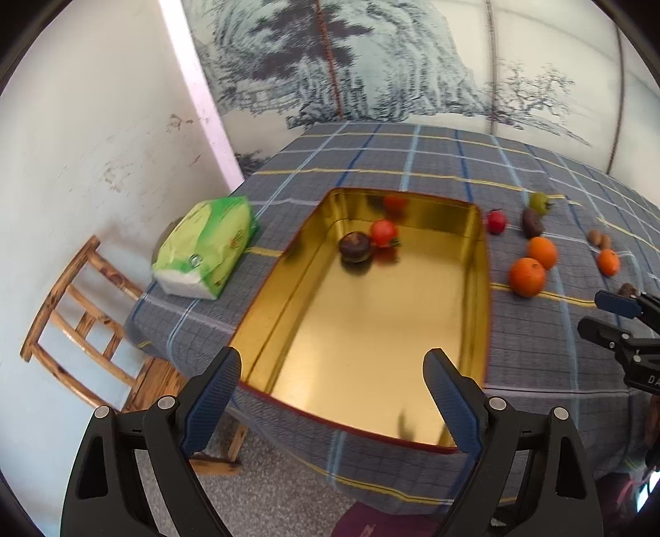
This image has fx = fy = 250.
Return the name of the smaller real object: the red tomato at [383, 231] or the green packet.
the red tomato

To end up at the plaid cloth at [541, 366], does the dark brown round fruit at [354, 245] have to move farther from the camera or closer to it?
closer

Considering only the vertical axis of the image, is the dark brown round fruit at [354, 245] down or up from the plaid cloth at [541, 366]?
up

